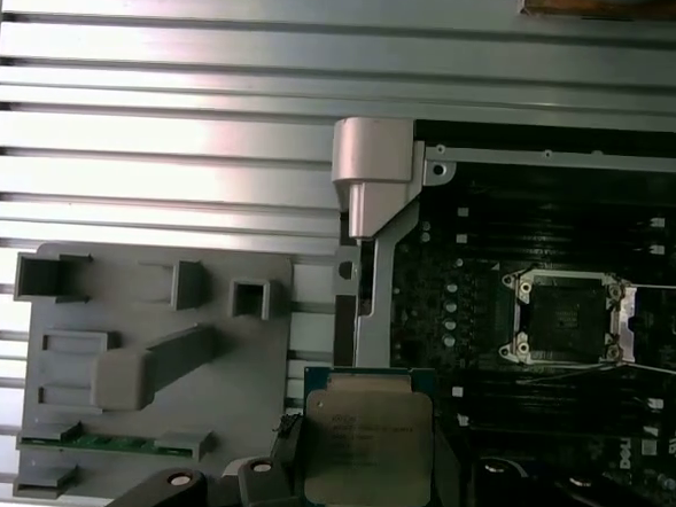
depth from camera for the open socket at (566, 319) 35 centimetres
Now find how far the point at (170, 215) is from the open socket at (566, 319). 33 centimetres
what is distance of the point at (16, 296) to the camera 34 centimetres
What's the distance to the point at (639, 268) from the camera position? 35 centimetres
